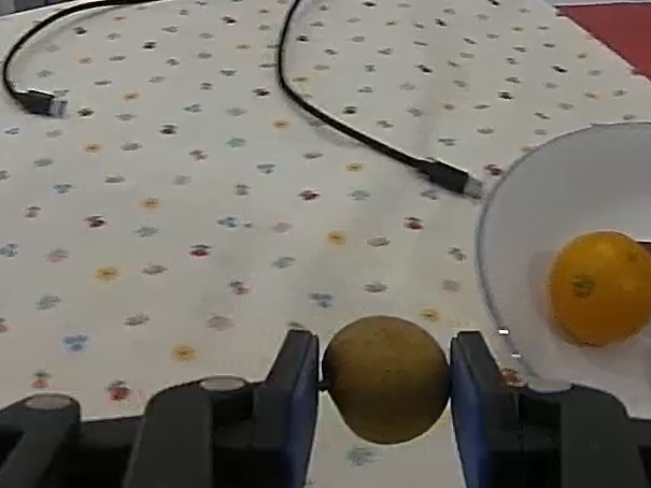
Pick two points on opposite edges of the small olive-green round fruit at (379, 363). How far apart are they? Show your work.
Real size ≈ 2.4 cm
Opposite edges: (355, 320), (422, 436)
Size in the image = √((422 − 355)² + (436 − 320)²) = 134 px
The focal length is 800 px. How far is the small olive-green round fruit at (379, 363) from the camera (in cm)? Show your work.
Depth = focal length × real size / size in the image = 800 × 2.4 / 134 = 14.3 cm
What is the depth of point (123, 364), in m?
0.242
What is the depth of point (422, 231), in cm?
31.8
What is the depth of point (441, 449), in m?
0.230
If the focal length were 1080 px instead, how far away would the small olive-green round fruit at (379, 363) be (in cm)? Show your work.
Depth = focal length × real size / size in the image = 1080 × 2.4 / 134 = 19.3 cm
